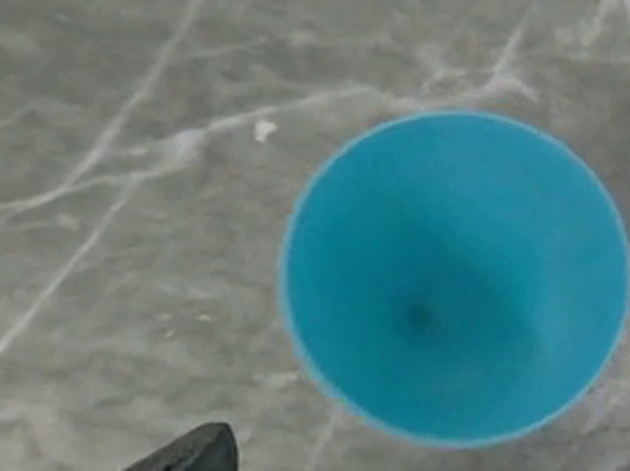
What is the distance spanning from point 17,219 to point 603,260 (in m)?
0.25

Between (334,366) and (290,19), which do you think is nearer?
(334,366)

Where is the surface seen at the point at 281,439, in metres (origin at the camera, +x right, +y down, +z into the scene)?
(-0.013, 0.083, 0.370)

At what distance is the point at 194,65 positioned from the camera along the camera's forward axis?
396mm

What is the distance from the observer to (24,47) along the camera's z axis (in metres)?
0.40

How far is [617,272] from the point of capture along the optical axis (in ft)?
0.71

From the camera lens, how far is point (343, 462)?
368 mm

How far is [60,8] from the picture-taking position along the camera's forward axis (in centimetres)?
40.1

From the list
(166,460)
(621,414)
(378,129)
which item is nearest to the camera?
(166,460)

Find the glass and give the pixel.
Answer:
(458, 276)

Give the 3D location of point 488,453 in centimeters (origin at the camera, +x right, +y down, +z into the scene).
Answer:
(7.2, 9.1, 36.8)

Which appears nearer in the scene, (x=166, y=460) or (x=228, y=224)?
(x=166, y=460)

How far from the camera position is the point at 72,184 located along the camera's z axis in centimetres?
38.9

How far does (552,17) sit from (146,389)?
0.23 m

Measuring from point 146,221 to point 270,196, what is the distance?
0.05 meters

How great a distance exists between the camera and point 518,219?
25.4 cm

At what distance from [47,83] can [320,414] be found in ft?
0.57

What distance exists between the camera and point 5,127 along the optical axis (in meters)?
0.39
